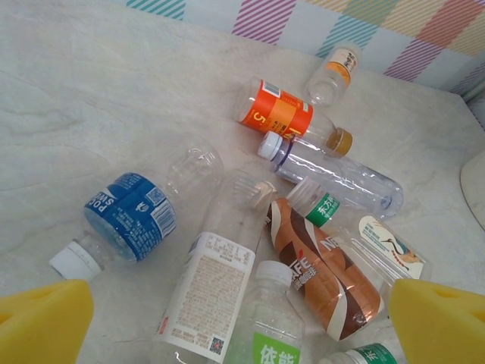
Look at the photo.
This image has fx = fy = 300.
Query: Which way should the gripper drift, left or right, to bump into the blue-labelled bottle at 129,215?
A. left
B. right
Result: A
Query: Rejecting the object shown higher in the frame, which of the white-labelled bottle at 212,280 or the blue-labelled bottle at 129,215 would be chosen?
A. the white-labelled bottle
B. the blue-labelled bottle
Result: A
Query: Taking x to grow rightward, would the offset dx = x_object - x_centre for the blue-labelled bottle at 129,215 be positive or negative?
A. negative
B. positive
Result: A
